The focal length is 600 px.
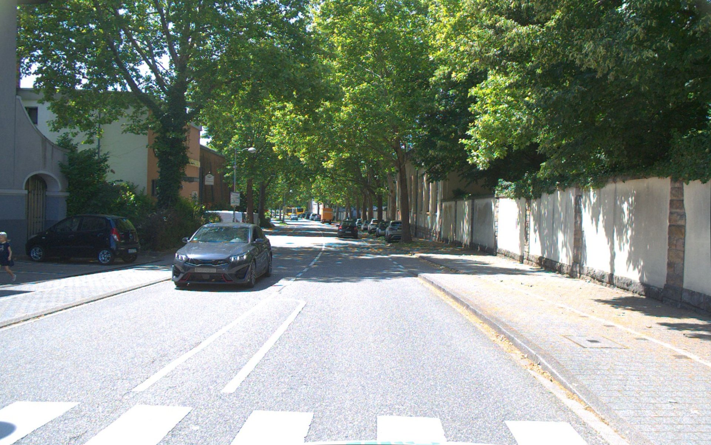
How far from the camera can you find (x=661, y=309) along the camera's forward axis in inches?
406

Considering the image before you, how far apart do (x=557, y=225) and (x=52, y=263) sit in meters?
16.2

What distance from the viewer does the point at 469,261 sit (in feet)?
75.4

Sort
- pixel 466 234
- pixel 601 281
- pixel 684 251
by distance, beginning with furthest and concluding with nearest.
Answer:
1. pixel 466 234
2. pixel 601 281
3. pixel 684 251

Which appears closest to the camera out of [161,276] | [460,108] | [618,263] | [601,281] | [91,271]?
[618,263]

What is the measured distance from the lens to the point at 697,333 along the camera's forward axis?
780 cm

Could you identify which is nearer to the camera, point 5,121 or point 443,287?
point 443,287

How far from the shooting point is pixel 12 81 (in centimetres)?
2028

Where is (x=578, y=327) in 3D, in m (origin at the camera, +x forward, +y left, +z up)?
(8.31, -3.02, -1.44)

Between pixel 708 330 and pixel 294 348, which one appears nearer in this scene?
pixel 294 348

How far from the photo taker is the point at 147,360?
6454mm

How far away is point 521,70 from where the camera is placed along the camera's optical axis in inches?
449

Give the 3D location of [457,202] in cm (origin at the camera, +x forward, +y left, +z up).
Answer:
(3754, -601, 100)

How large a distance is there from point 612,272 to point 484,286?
2969 millimetres

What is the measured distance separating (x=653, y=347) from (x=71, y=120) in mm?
26551

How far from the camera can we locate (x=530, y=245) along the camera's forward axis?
21.1m

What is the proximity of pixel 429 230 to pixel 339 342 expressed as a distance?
4116cm

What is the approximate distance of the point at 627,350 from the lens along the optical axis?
6837 mm

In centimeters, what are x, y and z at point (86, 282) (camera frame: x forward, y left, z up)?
(1434, 659, -144)

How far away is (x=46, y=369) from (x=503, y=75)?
10.2 m

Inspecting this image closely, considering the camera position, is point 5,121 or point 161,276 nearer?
point 161,276

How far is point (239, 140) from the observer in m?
55.7

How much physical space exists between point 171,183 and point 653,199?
20575mm
